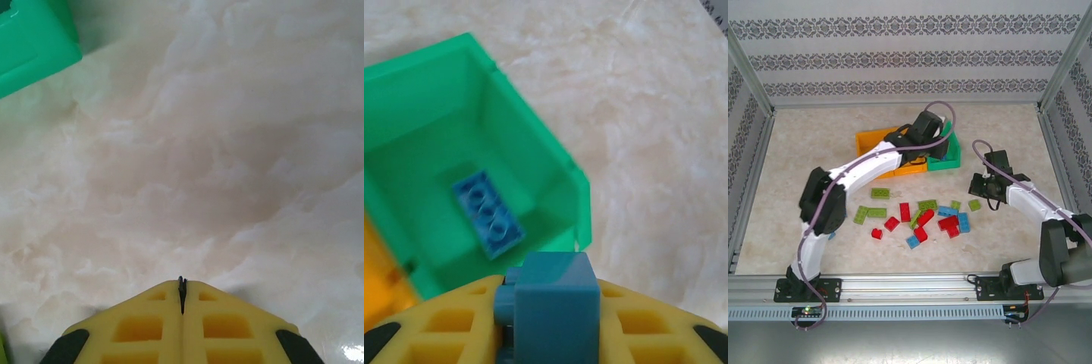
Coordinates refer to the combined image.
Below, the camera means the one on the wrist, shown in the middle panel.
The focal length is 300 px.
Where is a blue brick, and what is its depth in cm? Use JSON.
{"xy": [556, 303], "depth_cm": 6.4}
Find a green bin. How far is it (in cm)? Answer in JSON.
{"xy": [390, 113], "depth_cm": 22.5}
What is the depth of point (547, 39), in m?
0.337
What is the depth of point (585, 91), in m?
0.327
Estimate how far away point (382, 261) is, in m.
0.159
